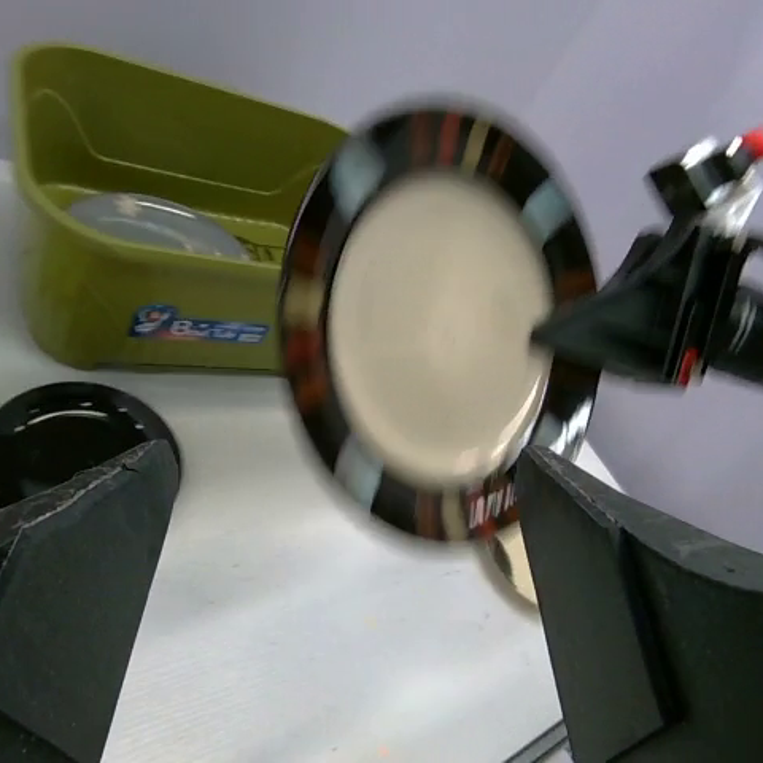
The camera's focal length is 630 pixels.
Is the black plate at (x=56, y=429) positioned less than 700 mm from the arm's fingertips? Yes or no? yes
